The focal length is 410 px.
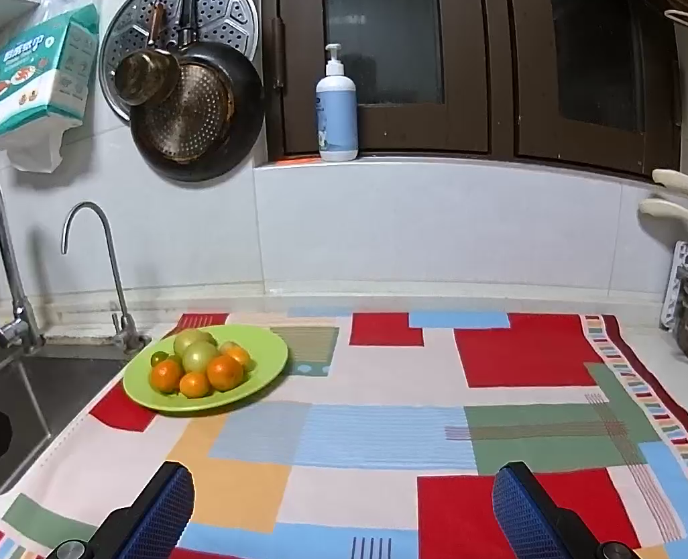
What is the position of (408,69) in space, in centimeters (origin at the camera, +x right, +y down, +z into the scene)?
(10.4, -35.3, 62.1)

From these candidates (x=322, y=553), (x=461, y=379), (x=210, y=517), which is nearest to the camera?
(x=322, y=553)

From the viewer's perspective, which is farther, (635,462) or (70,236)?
(70,236)

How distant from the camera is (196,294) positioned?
2.247ft

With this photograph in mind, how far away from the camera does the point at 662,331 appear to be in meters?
0.583

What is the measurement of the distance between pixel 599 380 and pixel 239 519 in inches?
18.02

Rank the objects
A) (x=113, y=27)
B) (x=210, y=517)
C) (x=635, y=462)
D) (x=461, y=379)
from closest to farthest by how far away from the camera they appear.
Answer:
(x=210, y=517)
(x=635, y=462)
(x=461, y=379)
(x=113, y=27)

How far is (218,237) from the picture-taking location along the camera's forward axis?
0.657 m

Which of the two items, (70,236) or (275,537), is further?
(70,236)

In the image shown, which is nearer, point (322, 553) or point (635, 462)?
point (322, 553)

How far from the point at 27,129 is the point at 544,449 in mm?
857

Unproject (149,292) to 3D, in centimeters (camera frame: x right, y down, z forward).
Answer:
(-35.5, 1.4, 69.8)

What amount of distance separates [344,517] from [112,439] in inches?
10.77

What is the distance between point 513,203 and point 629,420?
14.06 inches

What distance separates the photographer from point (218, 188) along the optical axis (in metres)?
0.632

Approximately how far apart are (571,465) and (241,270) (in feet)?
1.821

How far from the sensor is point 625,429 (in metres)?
0.354

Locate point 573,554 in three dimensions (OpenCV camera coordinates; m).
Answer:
(0.047, 0.053, 0.060)

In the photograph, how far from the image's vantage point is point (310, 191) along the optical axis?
2.042ft

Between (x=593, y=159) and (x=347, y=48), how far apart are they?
17.95 inches

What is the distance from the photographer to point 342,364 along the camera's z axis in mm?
526

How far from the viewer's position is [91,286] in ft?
2.330

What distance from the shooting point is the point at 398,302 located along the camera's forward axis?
0.644 m
